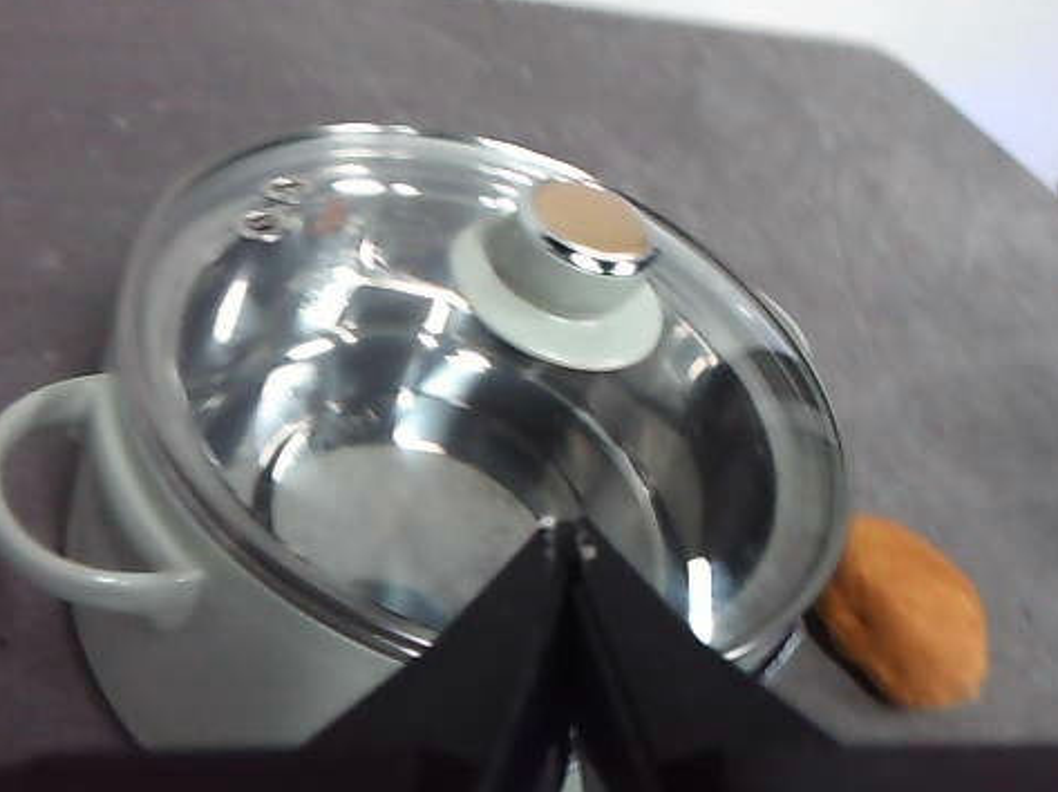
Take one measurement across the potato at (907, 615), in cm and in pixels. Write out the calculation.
True size ≈ 6.3 cm
Edges: (856, 666), (956, 567)
Apparent size = √((956 − 856)² + (666 − 567)²) = 141 px
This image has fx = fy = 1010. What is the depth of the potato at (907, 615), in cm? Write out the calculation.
Distance from the camera = focal length × true size ÷ apparent size = 1010 × 6.3 ÷ 141 = 45.1 cm
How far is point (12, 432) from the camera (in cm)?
25.9
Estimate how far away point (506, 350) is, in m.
0.30
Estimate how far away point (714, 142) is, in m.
0.82
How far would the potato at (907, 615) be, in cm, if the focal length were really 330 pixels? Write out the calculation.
Distance from the camera = focal length × true size ÷ apparent size = 330 × 6.3 ÷ 141 = 14.7 cm
